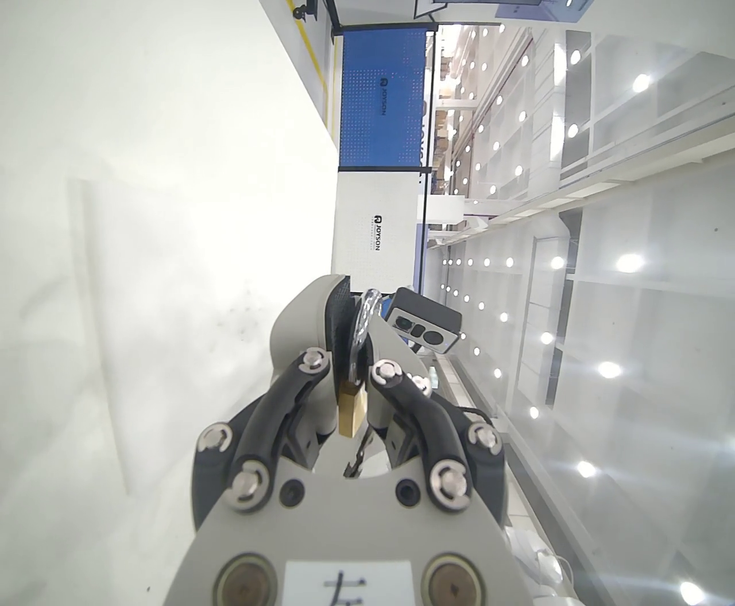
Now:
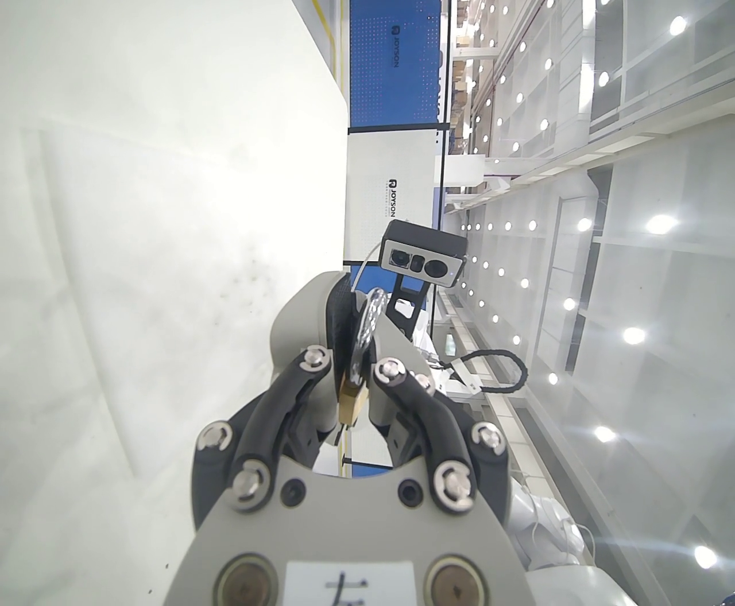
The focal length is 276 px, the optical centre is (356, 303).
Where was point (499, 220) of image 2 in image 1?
[478, 256]
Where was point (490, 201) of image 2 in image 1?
[470, 238]
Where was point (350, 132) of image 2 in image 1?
[340, 170]
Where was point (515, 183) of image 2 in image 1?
[492, 223]
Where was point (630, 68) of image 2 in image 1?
[598, 121]
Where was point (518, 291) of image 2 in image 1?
[498, 324]
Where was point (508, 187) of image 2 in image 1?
[486, 226]
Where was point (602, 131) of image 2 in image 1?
[571, 178]
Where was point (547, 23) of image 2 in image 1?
[522, 79]
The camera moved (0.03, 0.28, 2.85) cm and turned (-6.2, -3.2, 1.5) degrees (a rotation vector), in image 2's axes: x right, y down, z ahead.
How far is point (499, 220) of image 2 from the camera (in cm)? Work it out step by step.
Match in image 1: (478, 256)
Lens distortion: small
Corrected for the turn = (478, 256) rotated by (6.2, 3.2, -1.5) degrees = (499, 219)
Parallax in y = 219 − 220 = -1 px, too small to triangulate
Estimated depth ≈ 597.2 cm
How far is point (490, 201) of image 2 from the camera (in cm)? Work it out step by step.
Match in image 1: (470, 238)
Lens distortion: small
Corrected for the turn = (470, 238) rotated by (6.2, 3.2, -1.5) degrees = (490, 200)
Parallax in y = 200 − 201 = -1 px, too small to triangulate
Estimated depth ≈ 608.5 cm
